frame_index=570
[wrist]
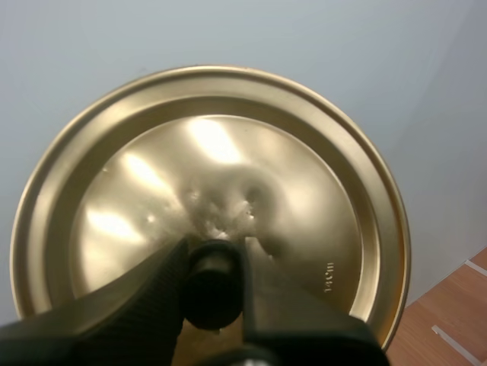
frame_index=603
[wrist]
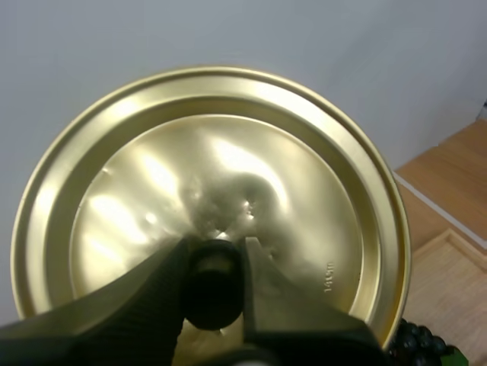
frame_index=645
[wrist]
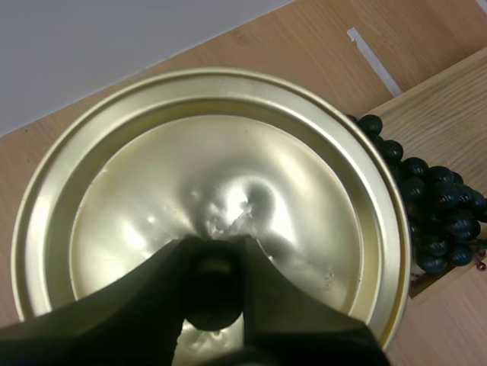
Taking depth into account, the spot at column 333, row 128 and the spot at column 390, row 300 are 3.6 inches apart.
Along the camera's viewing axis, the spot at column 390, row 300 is 5.8 inches out.
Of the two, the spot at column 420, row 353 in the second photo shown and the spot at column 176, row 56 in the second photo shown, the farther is the spot at column 420, row 353 in the second photo shown.
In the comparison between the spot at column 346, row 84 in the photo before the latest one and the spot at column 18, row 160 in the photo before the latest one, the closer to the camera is the spot at column 18, row 160 in the photo before the latest one.
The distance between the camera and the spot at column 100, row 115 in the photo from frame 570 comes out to 5.8 inches.
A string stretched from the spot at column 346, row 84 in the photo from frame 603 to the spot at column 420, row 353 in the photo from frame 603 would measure 13.5 inches.
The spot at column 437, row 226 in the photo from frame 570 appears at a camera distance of 22.2 inches.
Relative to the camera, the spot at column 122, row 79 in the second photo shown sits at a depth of 8.8 inches.
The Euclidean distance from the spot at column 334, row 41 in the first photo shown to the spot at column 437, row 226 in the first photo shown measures 16.3 inches.
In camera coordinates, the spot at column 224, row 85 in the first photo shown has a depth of 6.0 inches.
